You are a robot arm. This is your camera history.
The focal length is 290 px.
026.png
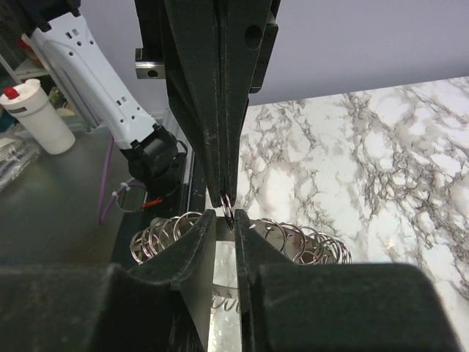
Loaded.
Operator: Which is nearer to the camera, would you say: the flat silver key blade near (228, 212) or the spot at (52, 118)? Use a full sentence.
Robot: Comparing the flat silver key blade near (228, 212) with the spot at (52, 118), the nearer to the camera is the flat silver key blade near (228, 212).
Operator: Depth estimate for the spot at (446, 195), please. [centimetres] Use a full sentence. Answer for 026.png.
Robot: Measured from the camera, the spot at (446, 195) is 48.2 cm away.
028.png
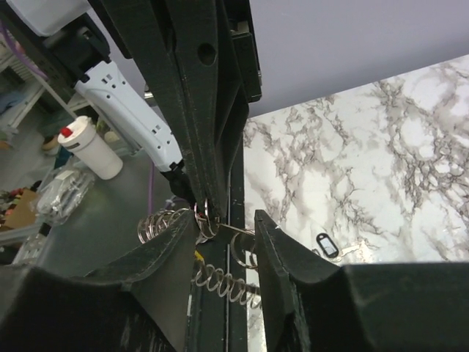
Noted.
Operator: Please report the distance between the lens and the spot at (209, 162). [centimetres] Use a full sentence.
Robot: From where the picture was taken, the spot at (209, 162) is about 14.5 cm away.
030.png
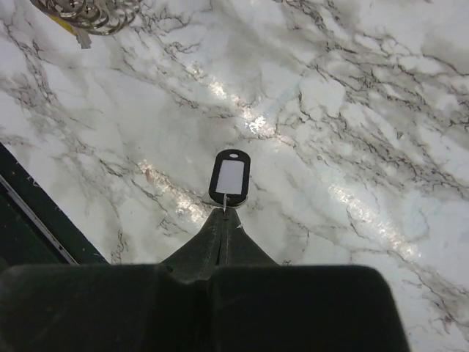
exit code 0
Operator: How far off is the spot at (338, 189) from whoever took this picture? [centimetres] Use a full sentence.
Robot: The spot at (338, 189) appears at a camera distance of 25.3 cm.
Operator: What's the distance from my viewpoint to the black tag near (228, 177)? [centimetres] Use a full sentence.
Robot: Seen from the camera, the black tag near (228, 177) lies at a depth of 16.7 cm.
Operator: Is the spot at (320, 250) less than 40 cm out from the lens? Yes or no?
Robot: yes
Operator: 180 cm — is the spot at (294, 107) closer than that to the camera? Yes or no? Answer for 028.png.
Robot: yes
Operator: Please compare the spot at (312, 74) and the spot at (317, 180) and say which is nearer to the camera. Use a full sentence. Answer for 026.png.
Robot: Looking at the spot at (312, 74) and the spot at (317, 180), the camera sits closer to the spot at (317, 180).
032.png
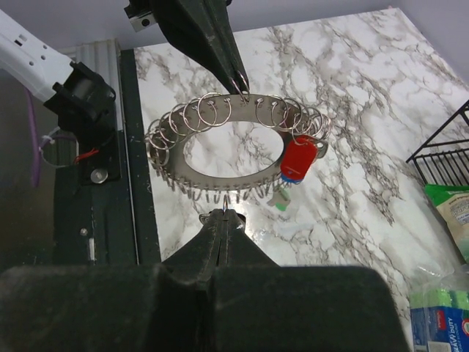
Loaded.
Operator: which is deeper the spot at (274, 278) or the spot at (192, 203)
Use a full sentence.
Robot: Of the spot at (274, 278) and the spot at (192, 203), the more remote from the camera is the spot at (192, 203).
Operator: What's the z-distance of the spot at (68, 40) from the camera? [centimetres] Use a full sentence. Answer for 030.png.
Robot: Along the camera's viewing axis, the spot at (68, 40) is 29.7 cm out.
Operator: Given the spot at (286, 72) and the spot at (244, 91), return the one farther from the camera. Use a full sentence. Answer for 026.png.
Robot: Out of the spot at (286, 72) and the spot at (244, 91), the one further from the camera is the spot at (286, 72).
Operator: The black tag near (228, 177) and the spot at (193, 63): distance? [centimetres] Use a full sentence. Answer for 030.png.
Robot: A string stretched from the black tag near (228, 177) to the spot at (193, 63) would measure 15.9 cm.
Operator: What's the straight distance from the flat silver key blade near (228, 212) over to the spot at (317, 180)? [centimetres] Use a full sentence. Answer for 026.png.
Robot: Taking depth into account, the flat silver key blade near (228, 212) and the spot at (317, 180) are 42.8 cm apart.
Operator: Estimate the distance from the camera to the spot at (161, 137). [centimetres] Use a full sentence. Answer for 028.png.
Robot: In camera coordinates, the spot at (161, 137) has a depth of 49.2 cm.
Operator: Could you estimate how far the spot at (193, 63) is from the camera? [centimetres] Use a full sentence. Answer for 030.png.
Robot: Along the camera's viewing axis, the spot at (193, 63) is 27.6 cm out.
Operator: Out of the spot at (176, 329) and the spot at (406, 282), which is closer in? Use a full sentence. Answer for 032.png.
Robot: The nearer to the camera, of the spot at (176, 329) and the spot at (406, 282), is the spot at (176, 329).
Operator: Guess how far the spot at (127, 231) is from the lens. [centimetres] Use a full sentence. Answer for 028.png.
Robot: From where the picture was taken, the spot at (127, 231) is about 65.6 cm away.
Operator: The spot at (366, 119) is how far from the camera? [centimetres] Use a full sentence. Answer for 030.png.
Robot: The camera sees the spot at (366, 119) at a depth of 25.1 cm.
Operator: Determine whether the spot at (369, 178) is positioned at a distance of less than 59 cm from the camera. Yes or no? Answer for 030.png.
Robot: yes
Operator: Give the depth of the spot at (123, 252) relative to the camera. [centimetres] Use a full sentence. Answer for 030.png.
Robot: The spot at (123, 252) lies at roughly 28.2 cm from the camera.
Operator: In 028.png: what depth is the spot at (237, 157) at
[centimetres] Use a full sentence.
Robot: The z-distance from the camera to the spot at (237, 157) is 69.1 cm.
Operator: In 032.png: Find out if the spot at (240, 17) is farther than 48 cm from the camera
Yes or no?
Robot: yes
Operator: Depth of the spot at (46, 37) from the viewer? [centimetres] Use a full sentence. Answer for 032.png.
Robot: Looking through the camera, the spot at (46, 37) is about 64.7 cm away.
